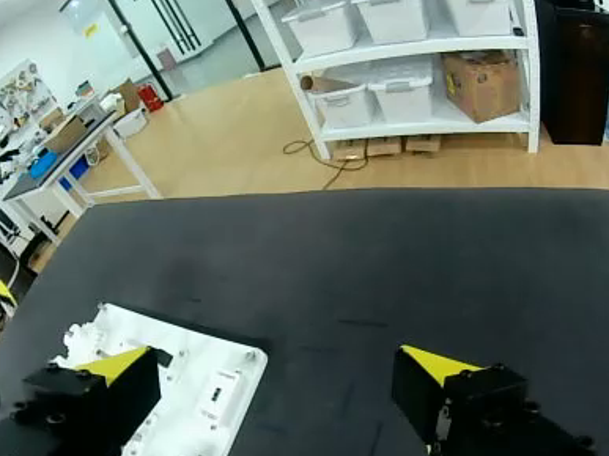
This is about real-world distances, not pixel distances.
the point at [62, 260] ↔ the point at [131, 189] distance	68 in
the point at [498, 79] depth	42 in
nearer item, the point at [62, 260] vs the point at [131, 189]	the point at [62, 260]
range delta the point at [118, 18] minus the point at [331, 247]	86 in
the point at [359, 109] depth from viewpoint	57 in
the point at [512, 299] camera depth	10 in
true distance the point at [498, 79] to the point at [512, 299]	47 in
